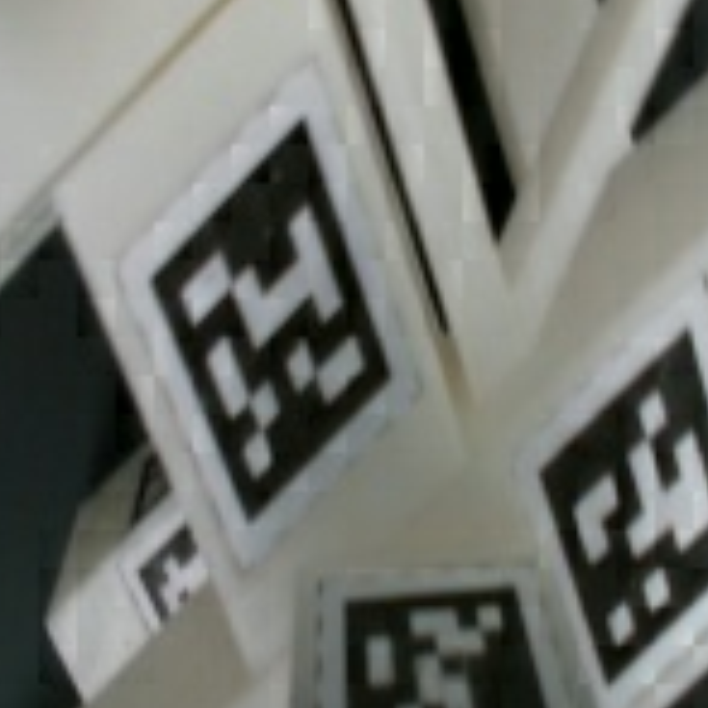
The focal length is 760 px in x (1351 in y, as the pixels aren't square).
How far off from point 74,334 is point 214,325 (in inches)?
3.99

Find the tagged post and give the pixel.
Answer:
[445,705]

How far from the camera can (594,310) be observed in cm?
10.6

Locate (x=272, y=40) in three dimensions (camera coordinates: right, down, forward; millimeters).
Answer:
(-10, -22, 95)

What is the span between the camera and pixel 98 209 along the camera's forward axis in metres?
0.097

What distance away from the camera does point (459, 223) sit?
105 millimetres

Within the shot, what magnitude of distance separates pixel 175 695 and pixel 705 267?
0.266 feet

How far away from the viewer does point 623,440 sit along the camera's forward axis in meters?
0.104

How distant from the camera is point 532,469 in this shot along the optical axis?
0.104m

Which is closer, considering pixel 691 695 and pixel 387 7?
pixel 387 7

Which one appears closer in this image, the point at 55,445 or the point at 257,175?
the point at 257,175

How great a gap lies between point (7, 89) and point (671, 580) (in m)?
0.095

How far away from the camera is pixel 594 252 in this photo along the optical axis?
0.369ft

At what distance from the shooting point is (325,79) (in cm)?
9.6

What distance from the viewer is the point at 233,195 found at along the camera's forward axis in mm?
97

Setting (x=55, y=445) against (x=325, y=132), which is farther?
(x=55, y=445)

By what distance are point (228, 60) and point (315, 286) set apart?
0.74 inches

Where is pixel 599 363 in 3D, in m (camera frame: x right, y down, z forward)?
(0.034, 0.001, 0.103)
